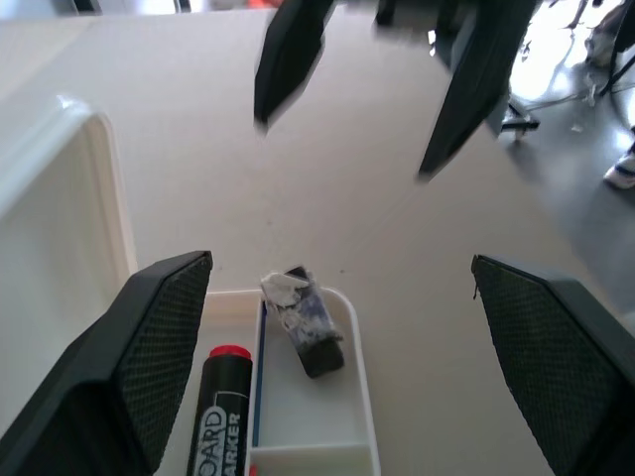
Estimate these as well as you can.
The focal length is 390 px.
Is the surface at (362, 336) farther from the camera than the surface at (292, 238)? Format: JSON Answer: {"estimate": false}
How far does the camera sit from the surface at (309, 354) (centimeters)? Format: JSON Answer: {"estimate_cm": 15.0}
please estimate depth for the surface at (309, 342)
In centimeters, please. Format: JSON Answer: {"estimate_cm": 15.0}
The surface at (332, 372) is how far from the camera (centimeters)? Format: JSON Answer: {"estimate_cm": 15.6}
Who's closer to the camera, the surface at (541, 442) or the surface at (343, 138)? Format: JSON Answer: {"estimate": "surface at (541, 442)"}
